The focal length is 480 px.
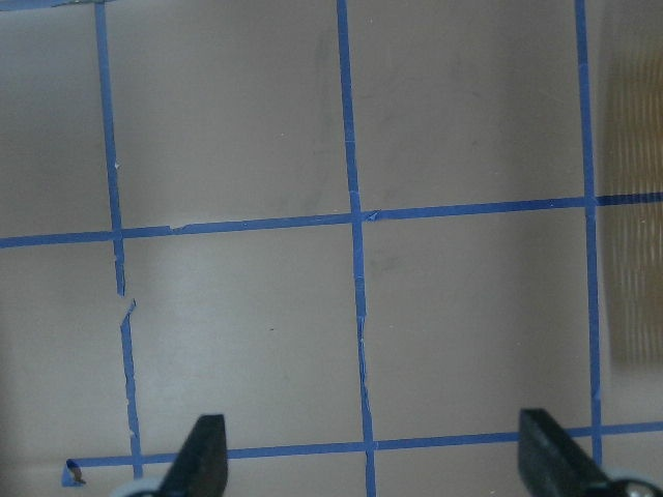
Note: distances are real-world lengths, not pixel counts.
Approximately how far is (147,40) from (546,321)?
0.495 metres

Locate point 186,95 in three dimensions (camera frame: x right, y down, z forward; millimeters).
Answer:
(-152, -151, 482)

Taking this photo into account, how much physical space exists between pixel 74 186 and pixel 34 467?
301 mm

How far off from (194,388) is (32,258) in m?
0.214

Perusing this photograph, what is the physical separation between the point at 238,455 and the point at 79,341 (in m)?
0.204

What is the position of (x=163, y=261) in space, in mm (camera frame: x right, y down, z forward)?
(-179, 16, 491)

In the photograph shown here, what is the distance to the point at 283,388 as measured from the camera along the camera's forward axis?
0.499 m

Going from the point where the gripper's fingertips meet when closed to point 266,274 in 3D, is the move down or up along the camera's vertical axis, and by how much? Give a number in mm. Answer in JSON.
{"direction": "up", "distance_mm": 30}

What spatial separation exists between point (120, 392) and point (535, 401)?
0.432 m

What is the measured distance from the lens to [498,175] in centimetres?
48.4

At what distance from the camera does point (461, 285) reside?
491mm

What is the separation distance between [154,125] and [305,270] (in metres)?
0.211

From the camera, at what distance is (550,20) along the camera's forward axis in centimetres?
47.5

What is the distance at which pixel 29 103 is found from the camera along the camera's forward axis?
48.3 cm

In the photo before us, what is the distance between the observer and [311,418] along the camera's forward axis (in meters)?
0.500

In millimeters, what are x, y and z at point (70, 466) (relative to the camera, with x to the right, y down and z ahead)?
(-283, 235, 504)

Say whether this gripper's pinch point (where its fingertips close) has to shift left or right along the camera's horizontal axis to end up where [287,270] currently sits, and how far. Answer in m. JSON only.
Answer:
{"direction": "left", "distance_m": 0.062}

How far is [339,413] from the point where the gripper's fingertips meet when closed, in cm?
36.0

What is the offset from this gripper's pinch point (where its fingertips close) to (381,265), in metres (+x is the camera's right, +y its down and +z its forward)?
(0.034, -0.039, 0.331)

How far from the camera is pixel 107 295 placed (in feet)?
1.620

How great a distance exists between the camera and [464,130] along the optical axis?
0.482 m

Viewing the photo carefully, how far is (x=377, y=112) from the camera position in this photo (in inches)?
18.96
